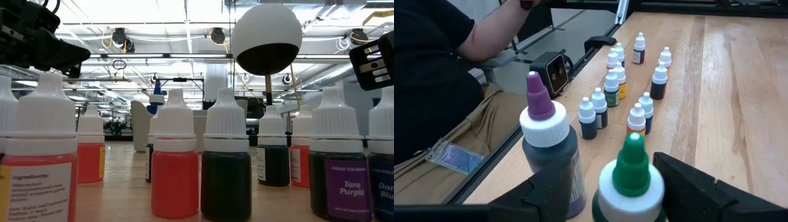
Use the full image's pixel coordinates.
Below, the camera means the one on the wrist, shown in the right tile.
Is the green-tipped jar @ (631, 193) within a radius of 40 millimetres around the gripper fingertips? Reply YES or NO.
YES
